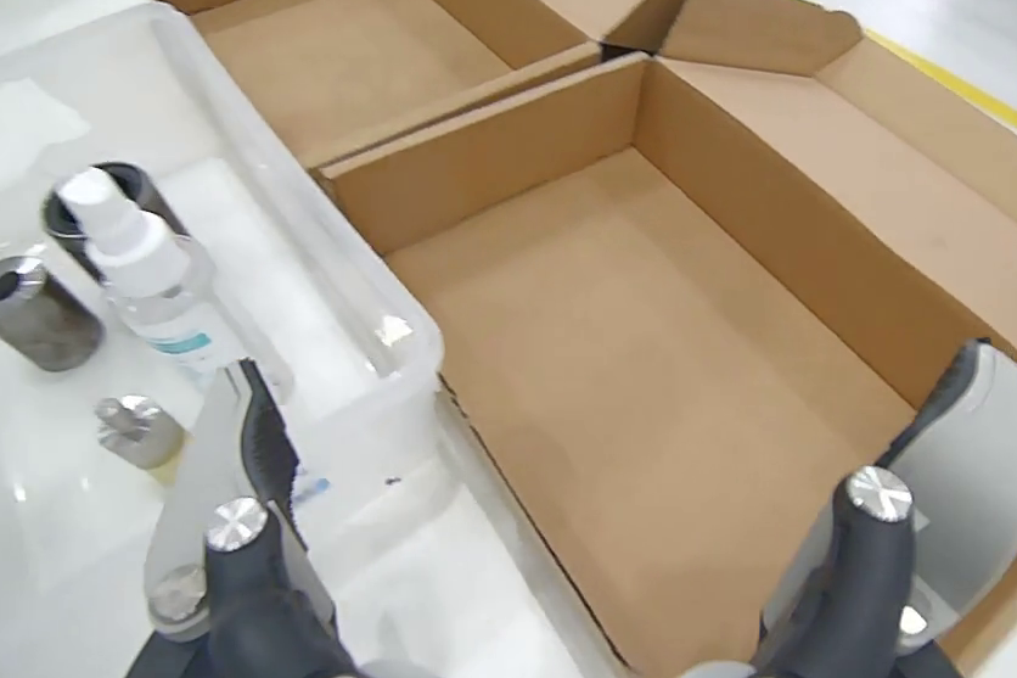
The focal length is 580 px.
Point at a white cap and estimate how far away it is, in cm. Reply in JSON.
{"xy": [135, 251], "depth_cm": 20.3}
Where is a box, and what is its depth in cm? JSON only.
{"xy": [697, 273], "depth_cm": 35.6}
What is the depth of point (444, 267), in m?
0.347
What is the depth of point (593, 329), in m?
0.329
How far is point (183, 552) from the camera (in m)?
0.085
